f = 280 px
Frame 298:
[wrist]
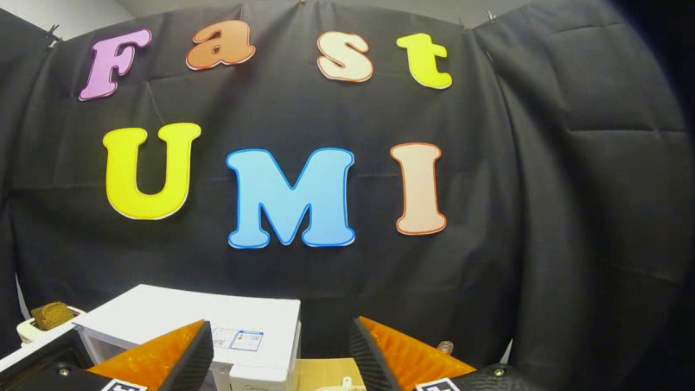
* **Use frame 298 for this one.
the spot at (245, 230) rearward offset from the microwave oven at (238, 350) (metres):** 0.353
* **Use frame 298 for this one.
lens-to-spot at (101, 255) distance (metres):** 0.554
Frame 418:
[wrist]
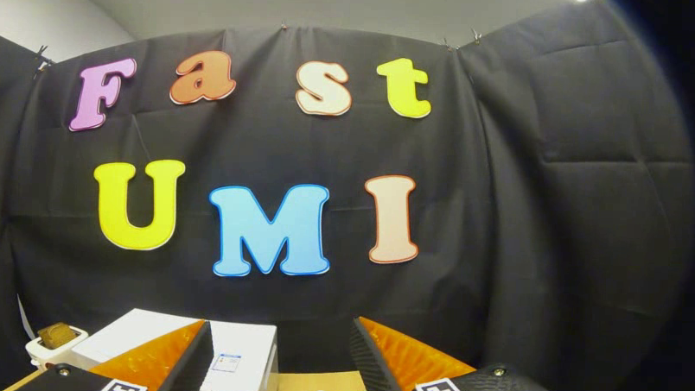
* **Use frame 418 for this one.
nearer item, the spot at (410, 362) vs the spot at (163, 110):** spot at (410, 362)
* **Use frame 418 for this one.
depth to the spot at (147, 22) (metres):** 1.317
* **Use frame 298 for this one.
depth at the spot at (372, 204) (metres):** 0.748
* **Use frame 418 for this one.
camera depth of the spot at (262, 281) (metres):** 0.721
